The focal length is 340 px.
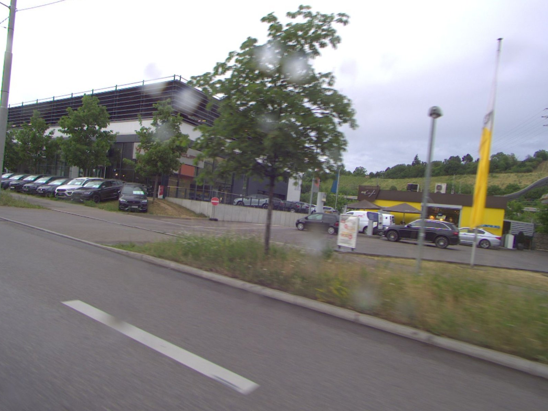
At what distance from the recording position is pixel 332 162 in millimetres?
9539

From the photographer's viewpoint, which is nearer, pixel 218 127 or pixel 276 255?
pixel 218 127

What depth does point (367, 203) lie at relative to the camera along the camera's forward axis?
32012mm

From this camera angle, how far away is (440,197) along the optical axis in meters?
31.7

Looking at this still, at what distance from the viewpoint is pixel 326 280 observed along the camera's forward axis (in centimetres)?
712

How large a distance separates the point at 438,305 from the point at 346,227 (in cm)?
809

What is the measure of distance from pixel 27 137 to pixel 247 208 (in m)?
24.8

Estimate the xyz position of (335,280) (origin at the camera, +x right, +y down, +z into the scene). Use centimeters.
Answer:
(127, 150, 703)

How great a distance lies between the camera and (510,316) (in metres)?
5.45

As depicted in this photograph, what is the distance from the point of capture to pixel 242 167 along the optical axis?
342 inches

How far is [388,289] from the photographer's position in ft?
21.8

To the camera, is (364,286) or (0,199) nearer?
(364,286)

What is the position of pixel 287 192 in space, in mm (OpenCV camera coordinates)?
(2246, -2128, 59330)

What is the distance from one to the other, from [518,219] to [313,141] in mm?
48839

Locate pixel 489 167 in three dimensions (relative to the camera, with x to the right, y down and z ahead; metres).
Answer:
(7.68, -1.29, 12.60)

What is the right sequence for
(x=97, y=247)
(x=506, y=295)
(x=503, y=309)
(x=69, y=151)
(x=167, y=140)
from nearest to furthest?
1. (x=503, y=309)
2. (x=506, y=295)
3. (x=97, y=247)
4. (x=167, y=140)
5. (x=69, y=151)

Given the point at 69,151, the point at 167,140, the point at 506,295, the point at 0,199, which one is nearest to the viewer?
the point at 506,295

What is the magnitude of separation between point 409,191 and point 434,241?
40.2ft

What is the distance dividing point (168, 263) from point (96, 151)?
26101 mm

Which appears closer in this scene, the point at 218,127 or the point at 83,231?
the point at 218,127

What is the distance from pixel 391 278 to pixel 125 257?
6483mm

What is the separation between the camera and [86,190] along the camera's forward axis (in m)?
23.1

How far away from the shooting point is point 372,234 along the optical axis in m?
24.6
